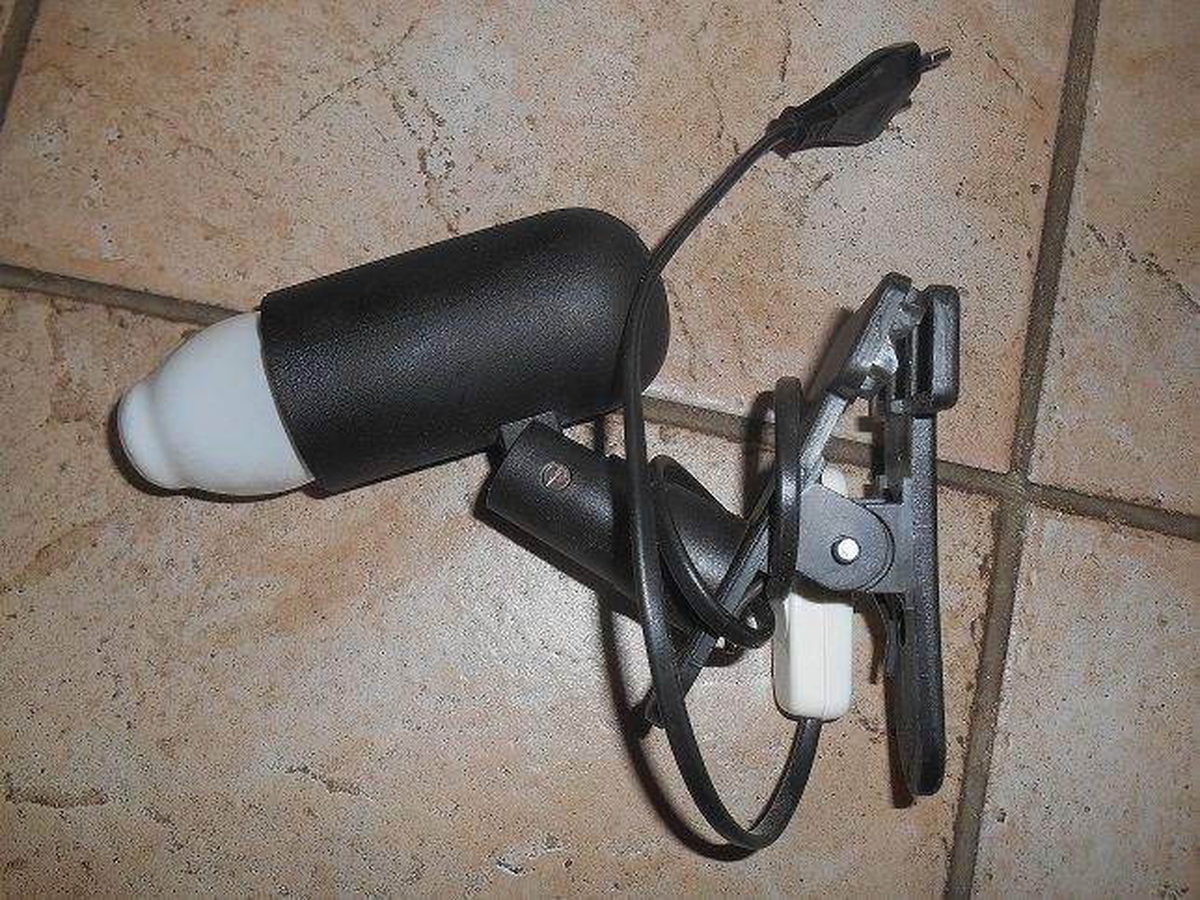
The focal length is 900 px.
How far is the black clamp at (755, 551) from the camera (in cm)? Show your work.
Edges: (908, 278), (908, 794)
Actual size ≈ 14.0 cm
Size in the image = 794 − 278 = 516 px
Distance from the camera = focal length × actual size / size in the image = 900 × 14.0 / 516 = 24.4 cm
